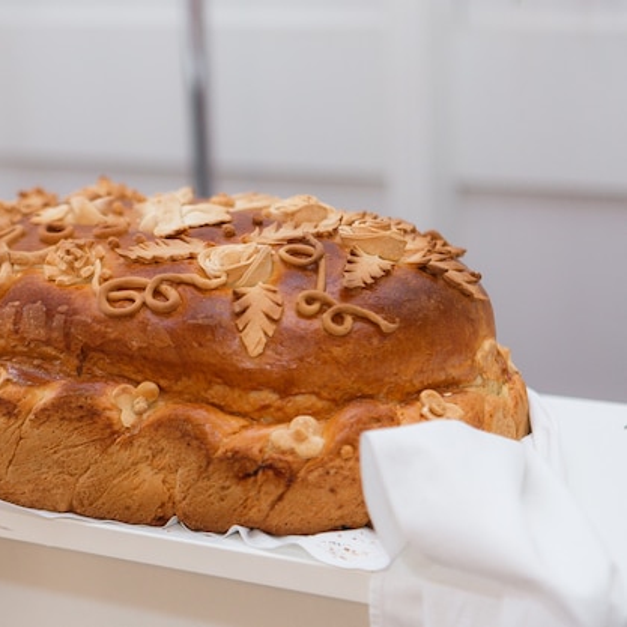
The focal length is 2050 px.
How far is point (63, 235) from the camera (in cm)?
118.2
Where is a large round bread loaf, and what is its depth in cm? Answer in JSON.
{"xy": [160, 354], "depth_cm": 110.2}
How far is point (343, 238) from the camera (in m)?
1.133
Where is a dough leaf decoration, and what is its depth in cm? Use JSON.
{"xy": [164, 250], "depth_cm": 113.8}
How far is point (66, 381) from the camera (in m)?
1.125
